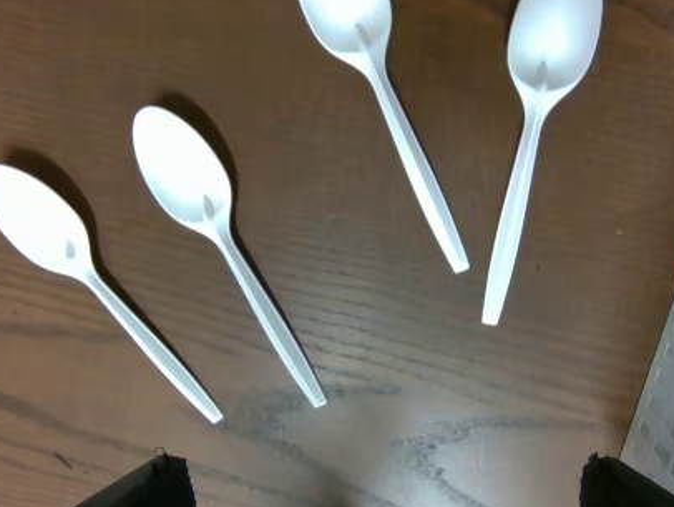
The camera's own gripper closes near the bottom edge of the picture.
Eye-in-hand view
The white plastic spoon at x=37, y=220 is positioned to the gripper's left.
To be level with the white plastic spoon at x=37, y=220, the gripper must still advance 18.4cm.
